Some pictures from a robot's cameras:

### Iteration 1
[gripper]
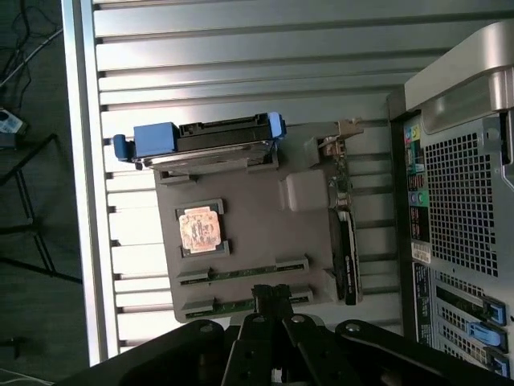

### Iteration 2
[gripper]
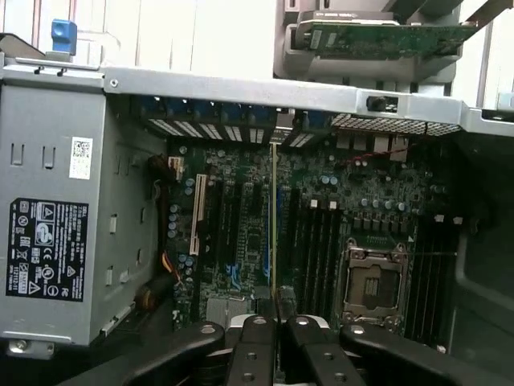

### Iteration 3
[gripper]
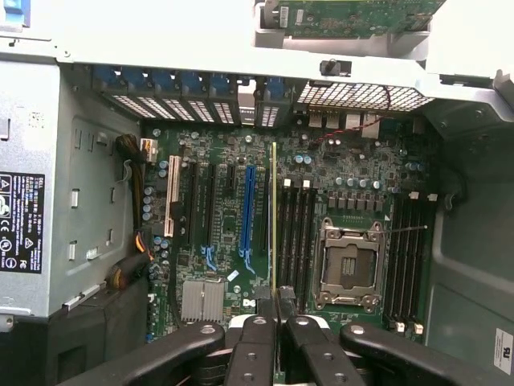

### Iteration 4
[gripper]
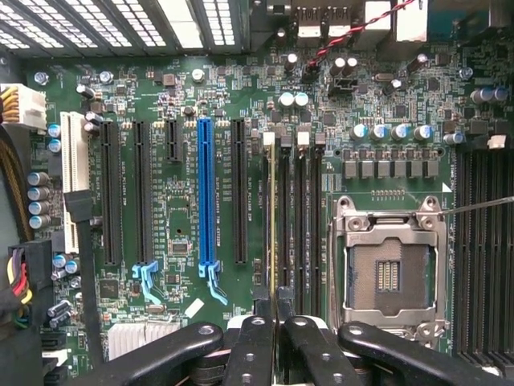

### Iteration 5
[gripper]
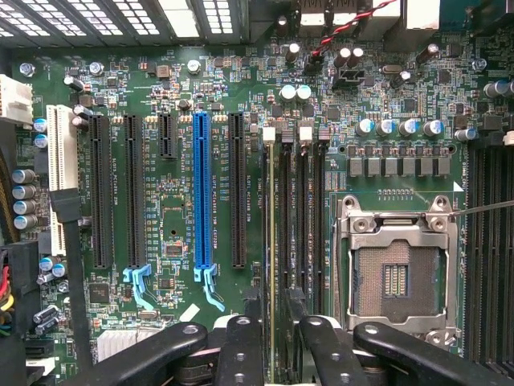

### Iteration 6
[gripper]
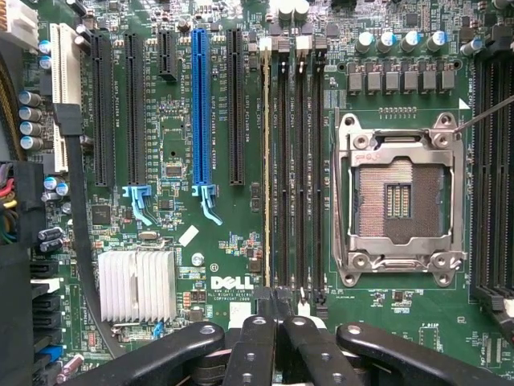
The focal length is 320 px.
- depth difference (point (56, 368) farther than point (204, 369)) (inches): 4.2
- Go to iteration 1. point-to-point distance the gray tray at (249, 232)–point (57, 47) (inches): 49.8
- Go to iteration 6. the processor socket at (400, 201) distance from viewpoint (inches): 7.4
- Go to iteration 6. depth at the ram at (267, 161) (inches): 7.2
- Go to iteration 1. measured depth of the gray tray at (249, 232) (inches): 14.3
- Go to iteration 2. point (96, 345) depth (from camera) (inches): 8.3
